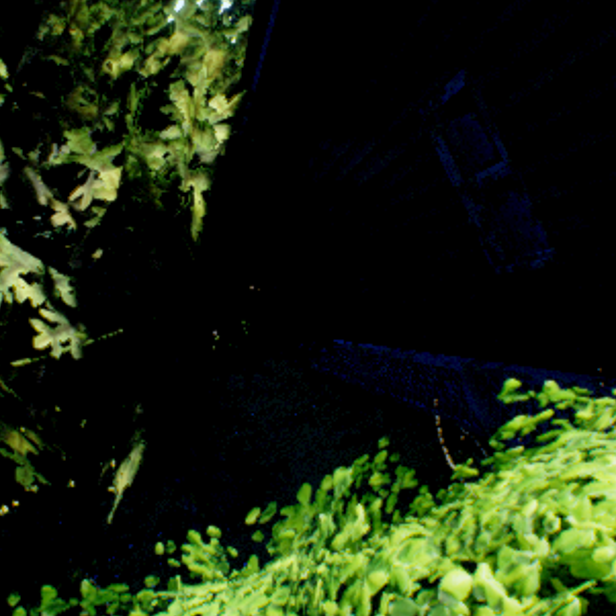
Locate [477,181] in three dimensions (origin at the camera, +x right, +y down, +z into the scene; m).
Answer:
(1.37, -1.10, 5.61)

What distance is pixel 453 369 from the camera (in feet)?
27.7

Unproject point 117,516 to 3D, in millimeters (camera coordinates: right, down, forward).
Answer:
(-3473, 3635, 11758)

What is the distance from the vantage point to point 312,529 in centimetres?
232

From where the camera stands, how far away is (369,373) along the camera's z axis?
12798mm

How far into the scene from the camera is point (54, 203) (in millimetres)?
6860

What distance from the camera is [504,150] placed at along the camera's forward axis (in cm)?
493

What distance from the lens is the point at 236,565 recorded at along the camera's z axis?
7.57 m

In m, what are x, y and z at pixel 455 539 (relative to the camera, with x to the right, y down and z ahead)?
(0.40, 0.64, 2.02)

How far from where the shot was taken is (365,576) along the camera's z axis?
1471 millimetres

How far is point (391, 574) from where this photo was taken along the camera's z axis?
1435 mm

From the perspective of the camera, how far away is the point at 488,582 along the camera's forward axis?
4.29 feet
